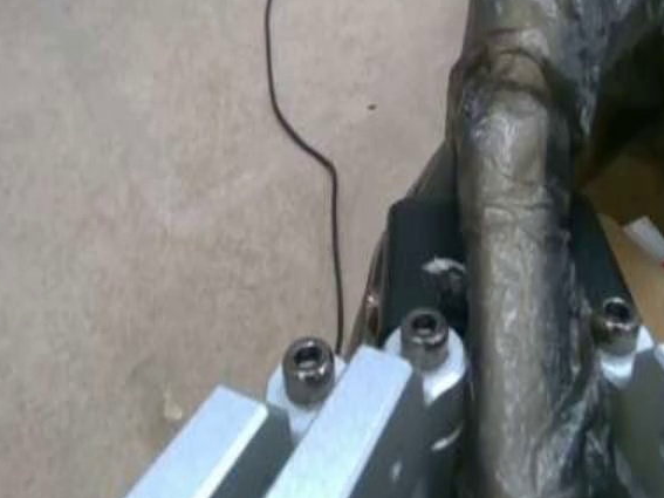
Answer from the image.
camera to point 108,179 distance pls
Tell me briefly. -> It's about 0.764 m away.
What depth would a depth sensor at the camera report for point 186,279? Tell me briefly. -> Roughly 0.670 m from the viewpoint.
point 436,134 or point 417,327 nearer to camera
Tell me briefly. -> Point 417,327, I think.
